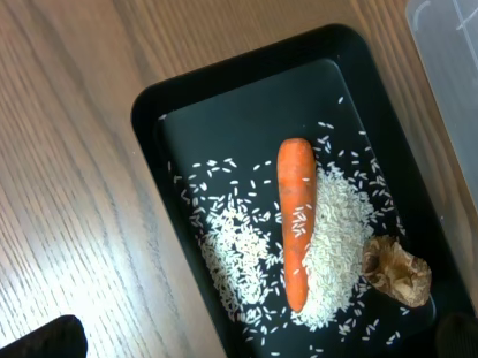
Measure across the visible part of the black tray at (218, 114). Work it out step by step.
Physical size ~ 19.7 cm
Edge pixels: (192, 270), (420, 177)
Size in the image = sqrt((420 - 192)**2 + (270 - 177)**2) = 246 px
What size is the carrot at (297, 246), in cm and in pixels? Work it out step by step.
Physical size ~ 13.7 cm
Edge pixels: (297, 138), (297, 311)
Size in the image = 311 - 138 = 173 px
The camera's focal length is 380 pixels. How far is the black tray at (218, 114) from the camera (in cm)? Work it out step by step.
Depth = focal length * physical size / size in the image = 380 * 19.7 / 246 = 30.4 cm
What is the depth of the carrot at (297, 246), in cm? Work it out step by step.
Depth = focal length * physical size / size in the image = 380 * 13.7 / 173 = 30.1 cm
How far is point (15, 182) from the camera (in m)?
0.289
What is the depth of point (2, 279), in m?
0.284
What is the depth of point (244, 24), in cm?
31.7
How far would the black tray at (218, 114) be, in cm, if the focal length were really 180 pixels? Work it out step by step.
Depth = focal length * physical size / size in the image = 180 * 19.7 / 246 = 14.4 cm
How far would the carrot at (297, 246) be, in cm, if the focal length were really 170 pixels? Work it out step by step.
Depth = focal length * physical size / size in the image = 170 * 13.7 / 173 = 13.5 cm
